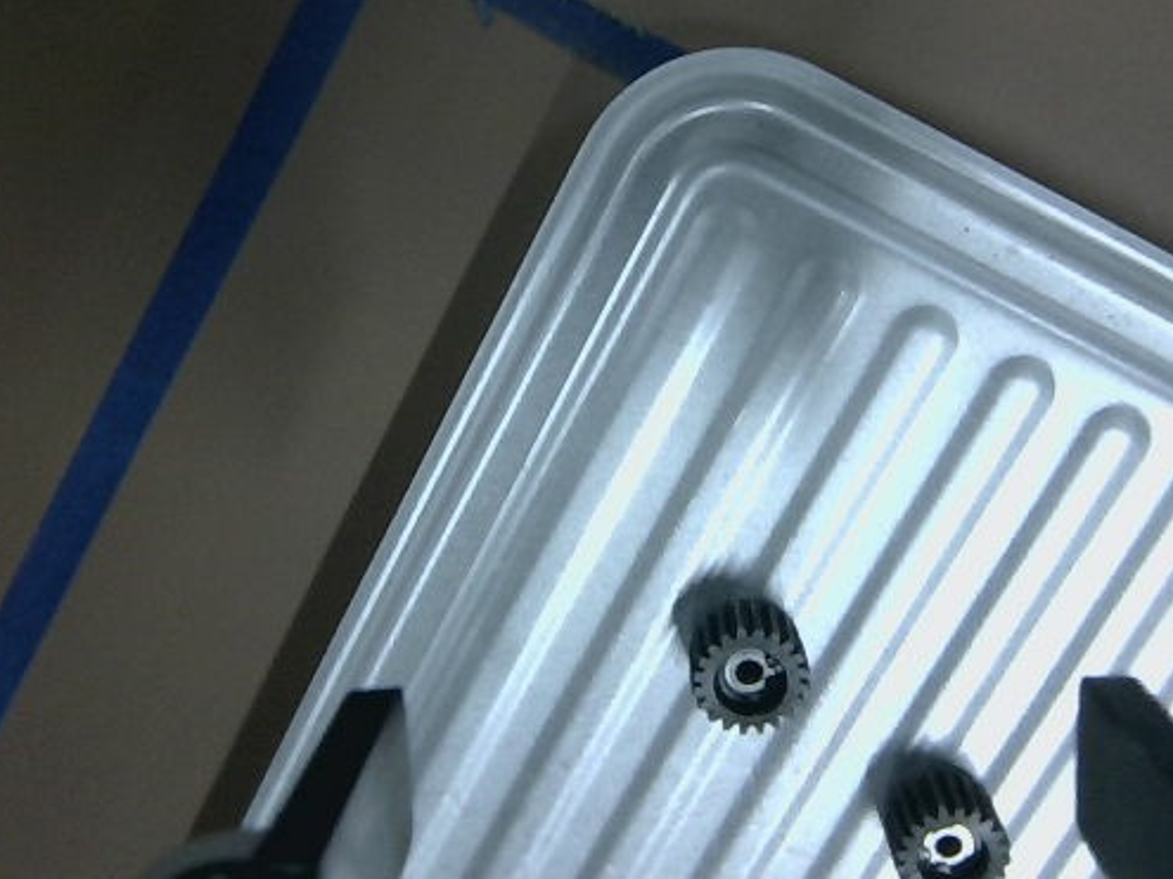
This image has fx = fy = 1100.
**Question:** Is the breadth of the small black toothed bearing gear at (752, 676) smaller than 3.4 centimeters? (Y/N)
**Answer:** Y

